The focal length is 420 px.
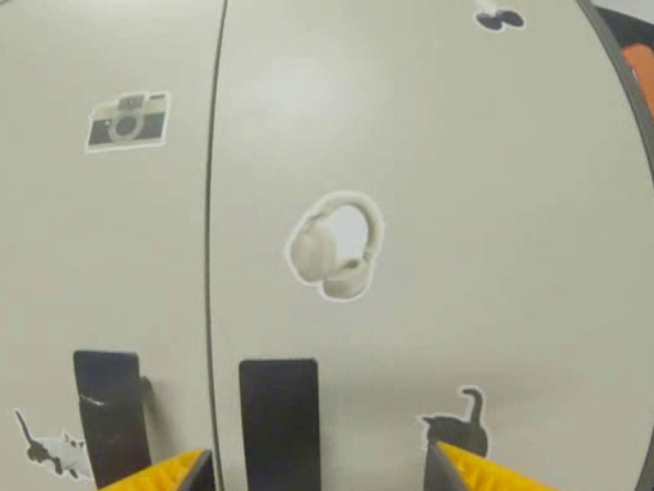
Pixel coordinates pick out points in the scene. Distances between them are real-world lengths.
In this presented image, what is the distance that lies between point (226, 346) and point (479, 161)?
16.2 cm

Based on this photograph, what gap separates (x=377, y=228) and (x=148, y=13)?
222 mm

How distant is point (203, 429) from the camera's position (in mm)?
174

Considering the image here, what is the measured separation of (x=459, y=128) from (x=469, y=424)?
6.68 inches

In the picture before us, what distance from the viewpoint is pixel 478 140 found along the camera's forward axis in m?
0.196

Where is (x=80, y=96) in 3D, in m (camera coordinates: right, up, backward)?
(-0.148, 0.108, -0.201)

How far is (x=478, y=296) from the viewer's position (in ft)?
0.604

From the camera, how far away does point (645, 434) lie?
0.552ft

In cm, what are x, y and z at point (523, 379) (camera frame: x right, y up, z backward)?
(9.9, -7.4, -17.7)

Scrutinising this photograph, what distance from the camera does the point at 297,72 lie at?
0.674 ft

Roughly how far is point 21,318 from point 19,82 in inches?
7.28

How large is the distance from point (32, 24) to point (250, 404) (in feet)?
1.159

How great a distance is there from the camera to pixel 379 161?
0.195m

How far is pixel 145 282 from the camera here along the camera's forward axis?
0.613 feet

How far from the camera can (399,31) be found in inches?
8.21

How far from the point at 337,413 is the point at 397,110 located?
0.174 metres

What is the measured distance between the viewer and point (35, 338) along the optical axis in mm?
179

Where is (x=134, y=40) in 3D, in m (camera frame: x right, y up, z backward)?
(-0.119, 0.152, -0.208)
